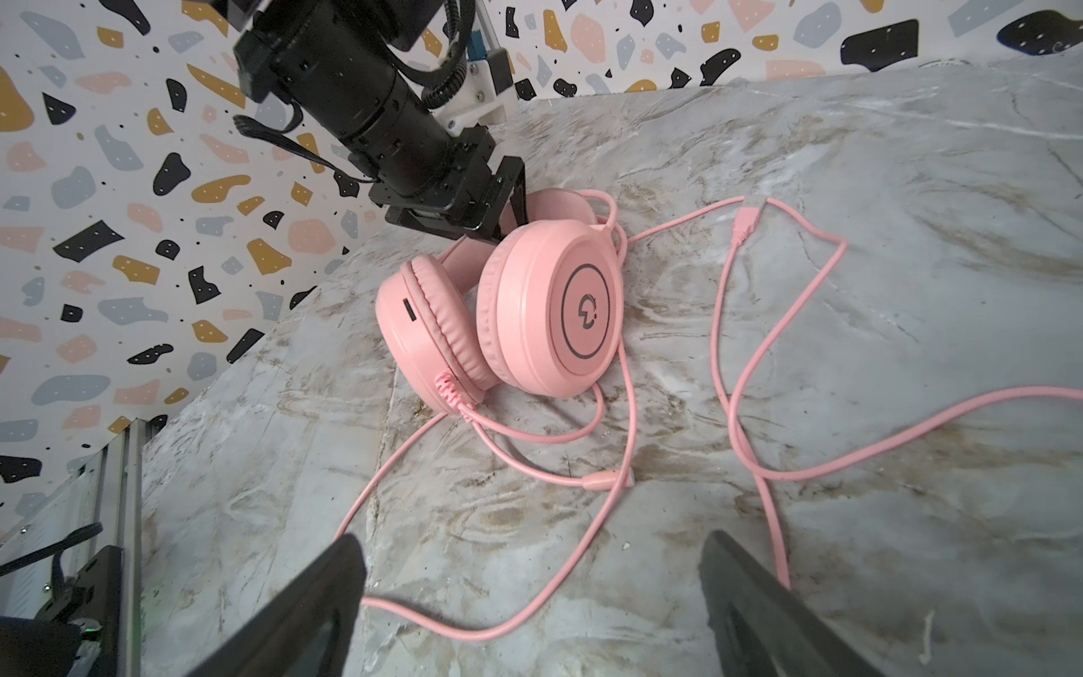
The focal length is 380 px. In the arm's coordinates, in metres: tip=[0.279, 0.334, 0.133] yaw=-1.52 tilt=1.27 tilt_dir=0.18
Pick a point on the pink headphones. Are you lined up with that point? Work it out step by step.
Pink headphones: pixel (539, 342)
Spot straight below the gripper: (627, 633)
Gap right in the image ≈ -0.011 m
Gap up in the image ≈ 0.108 m
Image right, in the arm's axes = (cos(yaw), sin(yaw)) = (cos(-1.52), sin(-1.52)) = (0.051, -0.999)
Image up, in the arm's axes = (-sin(yaw), cos(yaw)) = (0.999, 0.051)
Move = gap right * image right + gap up * image up = -0.011 * (0.051, -0.999) + 0.108 * (0.999, 0.051) = (0.107, 0.016) m
Goal = tip + move = (0.279, 0.334) + (0.107, 0.016) = (0.386, 0.350) m
Length of the move = sqrt(0.107^2 + 0.016^2) = 0.108 m
Lined up (within 0.02 m)? 0.108 >= 0.02, so no
